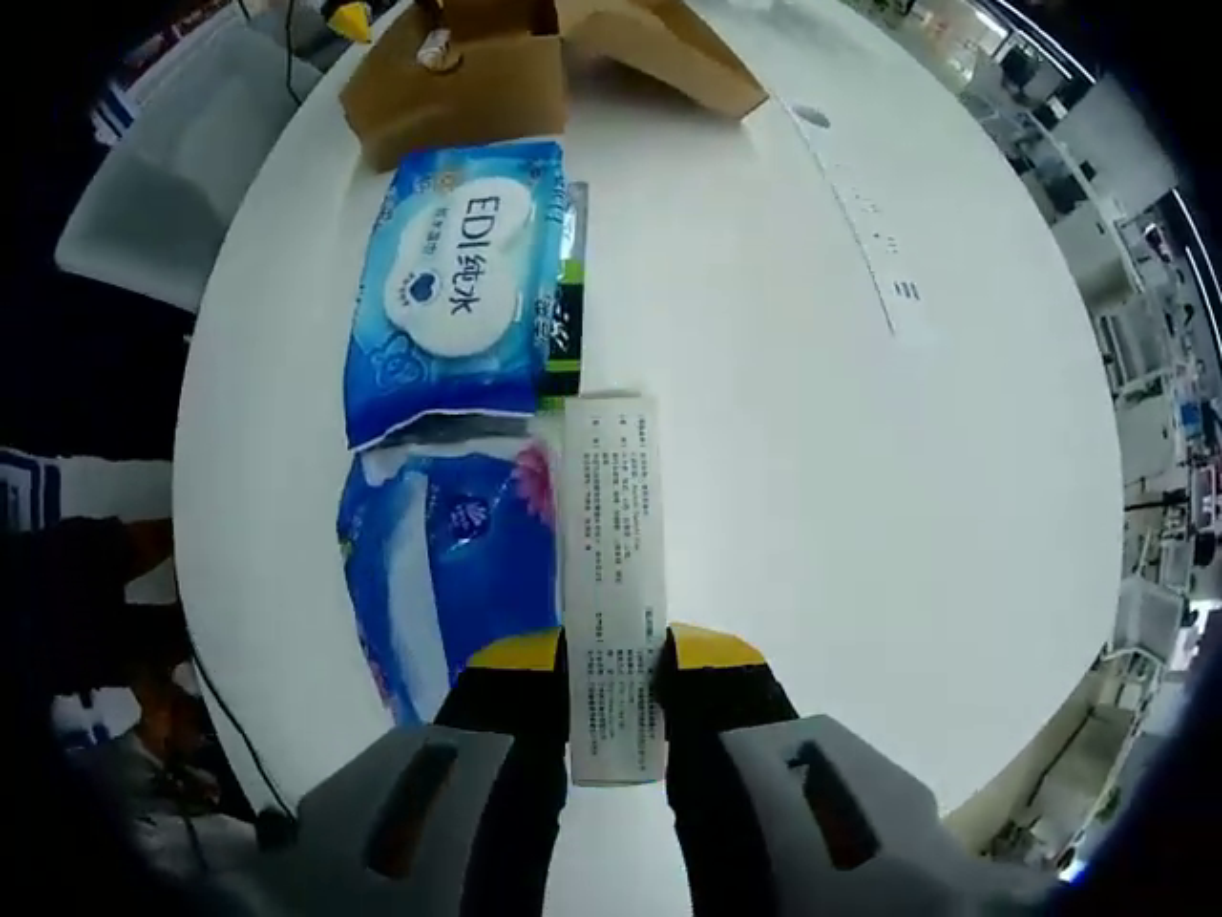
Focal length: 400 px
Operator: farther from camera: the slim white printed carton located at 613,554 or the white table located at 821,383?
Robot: white table
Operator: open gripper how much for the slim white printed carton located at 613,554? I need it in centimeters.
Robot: 2.8
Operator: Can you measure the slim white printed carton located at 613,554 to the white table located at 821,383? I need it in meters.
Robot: 0.169
